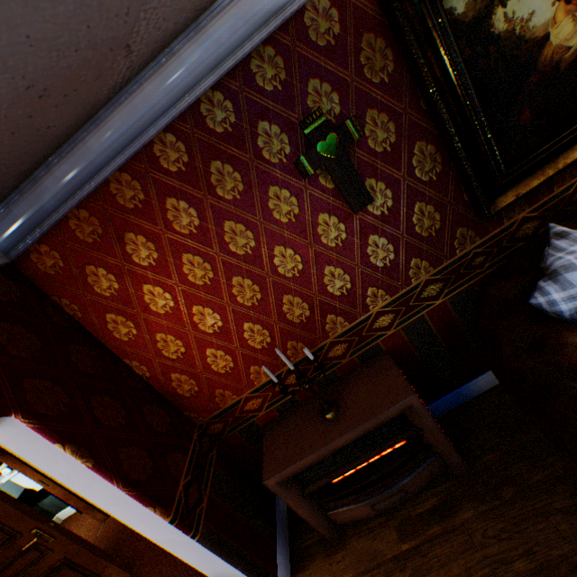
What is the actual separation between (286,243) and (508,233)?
155 centimetres

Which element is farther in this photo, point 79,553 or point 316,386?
point 79,553

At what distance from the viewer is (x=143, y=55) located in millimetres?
1357

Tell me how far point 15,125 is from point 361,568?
127 inches

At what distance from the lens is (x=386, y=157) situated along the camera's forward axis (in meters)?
1.78

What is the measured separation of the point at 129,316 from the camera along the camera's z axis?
80.2 inches

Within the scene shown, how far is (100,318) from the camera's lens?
6.65ft

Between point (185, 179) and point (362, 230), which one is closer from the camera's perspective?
point (185, 179)

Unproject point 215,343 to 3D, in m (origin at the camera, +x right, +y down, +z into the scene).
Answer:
(-0.54, 0.41, 2.16)

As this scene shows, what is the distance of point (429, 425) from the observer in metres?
1.89

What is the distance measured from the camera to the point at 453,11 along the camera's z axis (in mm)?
1524

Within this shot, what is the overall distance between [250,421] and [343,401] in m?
0.85

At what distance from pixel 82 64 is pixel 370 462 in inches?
113

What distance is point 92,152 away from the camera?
161cm

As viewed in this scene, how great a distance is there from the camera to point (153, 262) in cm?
192

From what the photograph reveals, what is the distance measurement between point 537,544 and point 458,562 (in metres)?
0.45

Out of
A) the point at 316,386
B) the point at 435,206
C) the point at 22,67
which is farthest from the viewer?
the point at 316,386

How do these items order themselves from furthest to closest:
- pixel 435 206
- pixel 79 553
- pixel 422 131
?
pixel 79 553 → pixel 435 206 → pixel 422 131

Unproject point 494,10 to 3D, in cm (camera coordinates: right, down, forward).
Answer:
(110, -148, 154)

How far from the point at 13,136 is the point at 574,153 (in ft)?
9.79

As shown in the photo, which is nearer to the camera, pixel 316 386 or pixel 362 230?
pixel 362 230

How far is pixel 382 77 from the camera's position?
1631 millimetres

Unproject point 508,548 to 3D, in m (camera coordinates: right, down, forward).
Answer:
(1.28, 1.52, 1.68)
